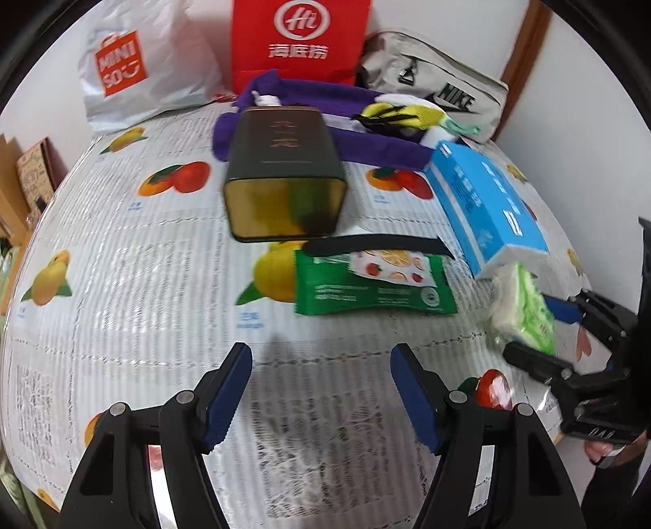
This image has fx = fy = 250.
Estimate how far from the lens the yellow glove located at column 399, row 114 is. -> 9.5 inches.
The Nike bag located at column 440, row 90 vs pixel column 395, row 170: how much deeper into the scene is the first? -> 2.4 inches.
what is distance between the black strap located at column 379, row 244 and the dark tin box located at column 285, row 171 -> 3.6 inches.
Give the 3D distance separating pixel column 395, row 170 and the Nike bag located at column 440, row 90. -> 10.8 inches.
how far away is the dark green wipes pack located at column 366, row 293 from the blue tissue pack located at column 484, row 200 -> 5.6 inches.
For this image, is the black strap located at column 379, row 244 less than 3 inches away from the camera? -> No.
